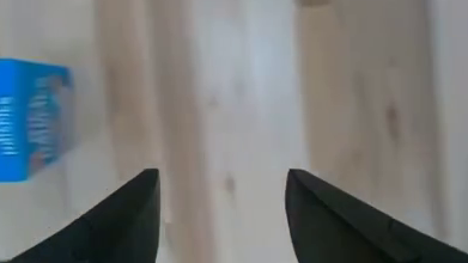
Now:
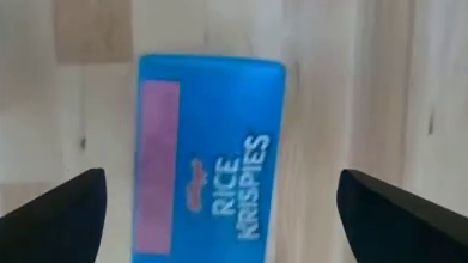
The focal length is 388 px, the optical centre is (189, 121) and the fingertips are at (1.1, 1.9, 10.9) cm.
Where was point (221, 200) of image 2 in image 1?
out of view
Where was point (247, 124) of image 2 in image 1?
out of view
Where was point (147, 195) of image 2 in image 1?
out of view
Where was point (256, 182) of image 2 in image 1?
[9, 122]
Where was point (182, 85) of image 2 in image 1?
out of view
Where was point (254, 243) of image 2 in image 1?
[12, 156]
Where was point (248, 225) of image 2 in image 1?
[7, 146]
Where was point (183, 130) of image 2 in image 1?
out of view
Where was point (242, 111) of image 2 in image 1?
out of view
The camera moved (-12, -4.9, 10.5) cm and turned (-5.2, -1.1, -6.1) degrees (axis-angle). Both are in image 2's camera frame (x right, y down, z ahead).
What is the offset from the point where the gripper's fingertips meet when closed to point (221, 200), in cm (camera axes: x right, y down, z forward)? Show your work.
In image 1: out of view, so can't triangulate
Depth by eye ≈ 11.8 cm
Right of the camera = (x - centre x) · depth / focal length = (221 - 189) · 11.8 / 388 = 1.0 cm
Down from the camera = (y - centre y) · depth / focal length = (200 - 121) · 11.8 / 388 = 2.4 cm
From the fingertips = (right, down, depth) - fingertips = (1.0, 2.4, 11.8) - (1.1, 1.9, 10.9) = (-0.1, 0.5, 0.9) cm
Between the fingers? maybe
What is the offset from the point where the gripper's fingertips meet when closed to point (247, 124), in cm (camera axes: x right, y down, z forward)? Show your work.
In image 1: out of view, so can't triangulate
Depth by eye ≈ 11.4 cm
Right of the camera = (x - centre x) · depth / focal length = (247 - 189) · 11.4 / 388 = 1.7 cm
Down from the camera = (y - centre y) · depth / focal length = (124 - 121) · 11.4 / 388 = 0.1 cm
From the fingertips = (right, down, depth) - fingertips = (1.7, 0.1, 11.4) - (1.1, 1.9, 10.9) = (0.6, -1.8, 0.5) cm
Between the fingers? maybe
